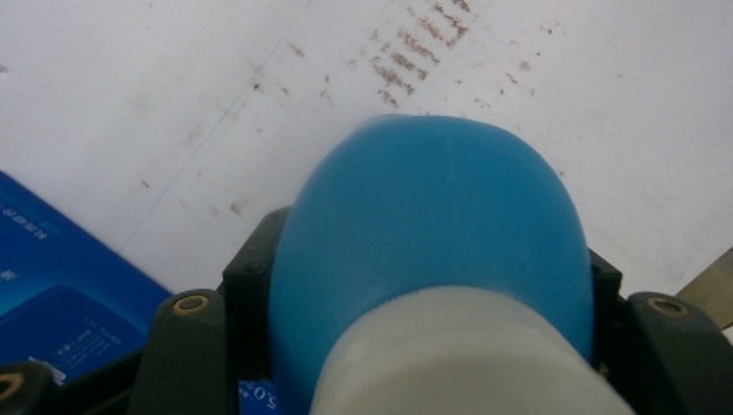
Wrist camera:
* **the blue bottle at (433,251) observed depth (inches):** 2.7
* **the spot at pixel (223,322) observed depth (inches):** 2.6
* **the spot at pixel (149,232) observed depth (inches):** 9.5
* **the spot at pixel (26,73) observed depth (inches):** 8.7
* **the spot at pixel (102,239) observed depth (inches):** 9.6
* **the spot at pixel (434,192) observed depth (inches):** 2.8
